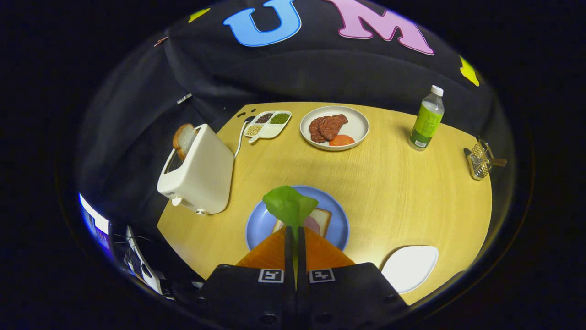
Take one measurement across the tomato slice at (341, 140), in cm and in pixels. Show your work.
True size ~ 6.5 cm
Endpoints: (330, 140), (354, 140)
Size in the image = 354 - 330 = 24 px
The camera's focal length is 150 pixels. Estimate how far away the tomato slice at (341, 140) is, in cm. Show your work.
Depth = focal length * true size / size in the image = 150 * 6.5 / 24 = 40.6 cm
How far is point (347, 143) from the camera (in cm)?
37.7
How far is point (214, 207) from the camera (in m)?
0.315
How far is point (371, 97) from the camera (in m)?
0.463
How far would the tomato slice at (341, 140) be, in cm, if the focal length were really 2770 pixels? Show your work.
Depth = focal length * true size / size in the image = 2770 * 6.5 / 24 = 750.2 cm
